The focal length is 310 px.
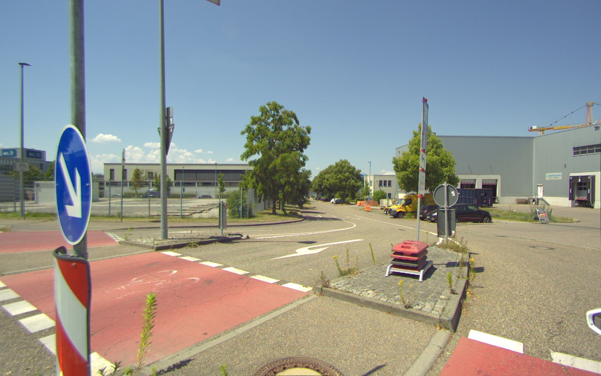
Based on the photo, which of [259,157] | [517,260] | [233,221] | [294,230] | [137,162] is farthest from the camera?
[137,162]

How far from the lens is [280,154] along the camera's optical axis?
2308 cm

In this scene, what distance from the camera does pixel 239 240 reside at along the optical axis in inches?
329

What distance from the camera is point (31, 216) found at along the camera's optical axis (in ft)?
48.6

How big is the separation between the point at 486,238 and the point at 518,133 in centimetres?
5301

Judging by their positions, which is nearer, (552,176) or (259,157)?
(259,157)

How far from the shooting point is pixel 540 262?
712 cm

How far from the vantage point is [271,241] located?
8.34 m

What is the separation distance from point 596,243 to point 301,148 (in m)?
20.3

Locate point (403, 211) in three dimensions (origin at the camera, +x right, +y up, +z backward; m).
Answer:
(10.91, -2.20, -33.59)

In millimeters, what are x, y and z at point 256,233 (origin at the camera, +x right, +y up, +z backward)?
(-1544, -1375, -10253)

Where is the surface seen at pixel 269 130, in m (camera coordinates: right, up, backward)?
(-2.64, 4.62, -24.94)

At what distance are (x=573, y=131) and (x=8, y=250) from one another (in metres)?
61.7

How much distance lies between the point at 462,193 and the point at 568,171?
17.8 m

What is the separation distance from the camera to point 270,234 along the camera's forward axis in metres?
9.61

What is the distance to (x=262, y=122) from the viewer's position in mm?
26463

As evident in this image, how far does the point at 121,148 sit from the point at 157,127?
8429mm

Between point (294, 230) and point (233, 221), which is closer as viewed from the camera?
point (294, 230)

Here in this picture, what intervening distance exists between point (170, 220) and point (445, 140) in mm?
50462

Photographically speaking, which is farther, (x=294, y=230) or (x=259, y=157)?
(x=259, y=157)

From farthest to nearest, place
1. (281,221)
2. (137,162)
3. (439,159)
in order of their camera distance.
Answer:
(137,162), (439,159), (281,221)

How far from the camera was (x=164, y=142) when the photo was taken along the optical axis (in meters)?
7.75

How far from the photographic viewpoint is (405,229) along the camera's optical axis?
15.1 metres
